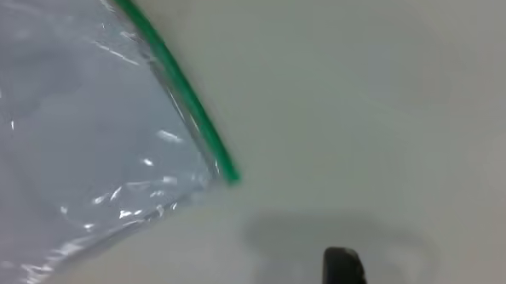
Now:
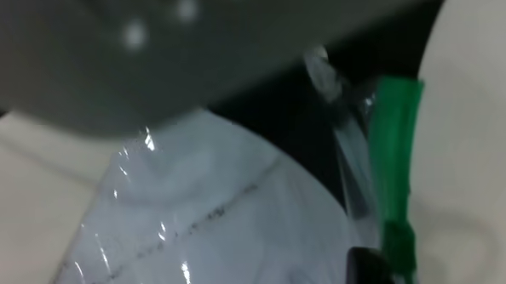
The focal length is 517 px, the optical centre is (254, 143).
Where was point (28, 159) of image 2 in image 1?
out of view
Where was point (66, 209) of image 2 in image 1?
out of view
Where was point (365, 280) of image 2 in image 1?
on the gripper
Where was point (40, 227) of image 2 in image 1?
out of view
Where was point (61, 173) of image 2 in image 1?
out of view
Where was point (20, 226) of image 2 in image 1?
out of view
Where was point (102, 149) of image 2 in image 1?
out of view
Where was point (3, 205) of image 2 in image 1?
out of view
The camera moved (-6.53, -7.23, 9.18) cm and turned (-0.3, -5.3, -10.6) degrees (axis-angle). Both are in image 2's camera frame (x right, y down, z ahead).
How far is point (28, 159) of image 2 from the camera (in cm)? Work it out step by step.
Match in image 1: out of view, so can't triangulate
Depth by eye ≈ 30.6 cm
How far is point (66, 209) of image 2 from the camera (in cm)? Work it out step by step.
Match in image 1: out of view, so can't triangulate
Depth by eye ≈ 30.1 cm
